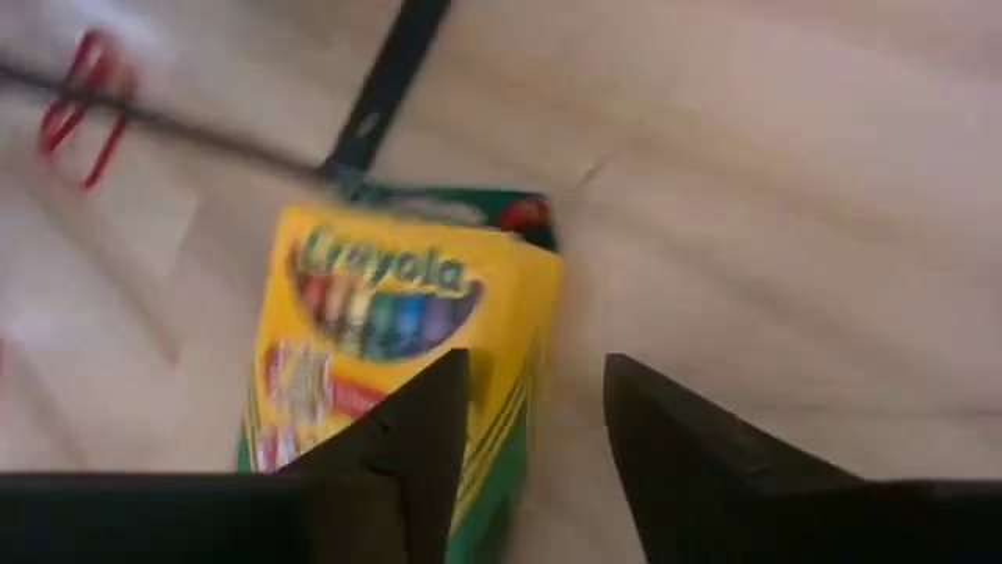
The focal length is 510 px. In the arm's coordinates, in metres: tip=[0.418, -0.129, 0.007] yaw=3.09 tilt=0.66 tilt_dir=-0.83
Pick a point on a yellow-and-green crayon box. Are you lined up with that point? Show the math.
Yellow-and-green crayon box: pixel (395, 290)
Where the gripper would land if lowered straight down: (568, 367)
Error right in the picture ≈ -0.030 m
Error up in the picture ≈ 0.017 m
Picture right, in the arm's axes = (cos(yaw), sin(yaw)) = (cos(3.09), sin(3.09)) = (-0.999, 0.052)
Picture up, in the arm's axes = (-sin(yaw), cos(yaw)) = (-0.052, -0.999)
Move = error right × picture right + error up × picture up = -0.030 × (-0.999, 0.052) + 0.017 × (-0.052, -0.999) = (0.029, -0.019) m
Target = tip + move = (0.418, -0.129) + (0.029, -0.019) = (0.447, -0.148) m
Length of the move = √(0.029² + (-0.019)²) = 0.035 m
Lined up (within 0.02 m)? 0.035 ≥ 0.02, so no
